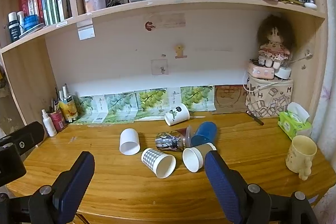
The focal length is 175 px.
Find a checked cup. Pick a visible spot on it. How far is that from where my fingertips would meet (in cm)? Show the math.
Where the fingertips would meet: at (151, 154), depth: about 12.9 cm
Checked cup: at (158, 162), depth: about 43.8 cm
Ahead = object depth - fingertip depth = 43.8 - 12.9 = 30.9 cm
Right of the fingertips: about 2.0 cm
Down from the fingertips: about 10.8 cm
Distance = sqrt(ahead^2 + right^2 + down^2) = sqrt(30.9^2 + 2.0^2 + 10.8^2) = 32.8 cm
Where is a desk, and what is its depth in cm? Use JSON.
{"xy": [119, 192], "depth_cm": 43.3}
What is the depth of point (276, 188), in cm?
34.0
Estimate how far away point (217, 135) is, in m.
0.591
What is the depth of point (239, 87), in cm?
73.6
